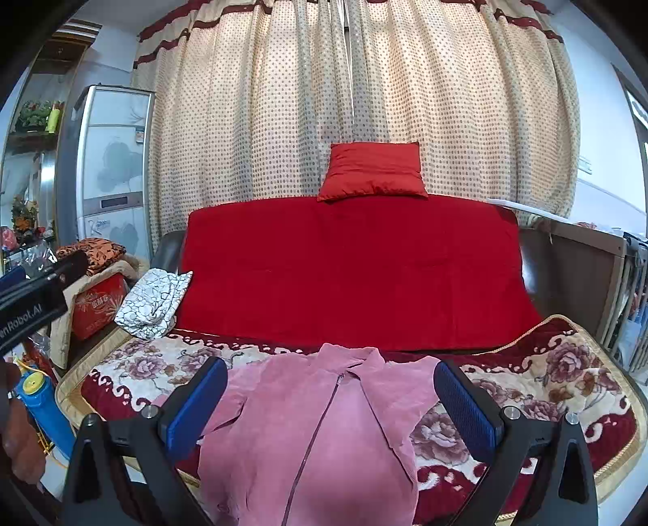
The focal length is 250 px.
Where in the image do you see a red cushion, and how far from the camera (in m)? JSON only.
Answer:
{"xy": [372, 172], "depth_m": 0.816}

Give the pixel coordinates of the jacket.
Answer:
[316,429]

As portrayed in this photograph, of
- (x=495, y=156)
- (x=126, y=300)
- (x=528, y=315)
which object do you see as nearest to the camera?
(x=528, y=315)

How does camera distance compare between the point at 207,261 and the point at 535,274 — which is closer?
the point at 535,274

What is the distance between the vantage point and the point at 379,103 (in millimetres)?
916

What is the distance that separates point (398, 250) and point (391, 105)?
76.7 centimetres

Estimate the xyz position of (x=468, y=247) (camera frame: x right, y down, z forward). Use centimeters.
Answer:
(43.6, -11.6, 68.0)

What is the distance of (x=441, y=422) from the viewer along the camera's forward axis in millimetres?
348

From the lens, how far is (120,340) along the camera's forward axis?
0.64m

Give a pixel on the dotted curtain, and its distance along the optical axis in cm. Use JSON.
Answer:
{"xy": [445, 113], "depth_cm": 82.3}

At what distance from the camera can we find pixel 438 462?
10.58 inches

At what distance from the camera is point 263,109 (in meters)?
0.95

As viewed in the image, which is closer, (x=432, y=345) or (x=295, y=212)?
(x=432, y=345)

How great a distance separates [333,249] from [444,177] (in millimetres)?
636

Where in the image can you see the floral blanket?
(559, 376)

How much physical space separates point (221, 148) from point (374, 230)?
0.90 metres

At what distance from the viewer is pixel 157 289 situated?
0.81m

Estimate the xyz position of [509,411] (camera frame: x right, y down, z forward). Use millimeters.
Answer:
(65, 46, 63)

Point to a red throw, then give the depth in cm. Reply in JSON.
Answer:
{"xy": [356, 267], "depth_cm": 74.8}

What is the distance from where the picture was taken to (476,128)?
2.574 ft

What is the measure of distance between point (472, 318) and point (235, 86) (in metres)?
1.46

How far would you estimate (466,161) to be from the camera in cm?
86.2
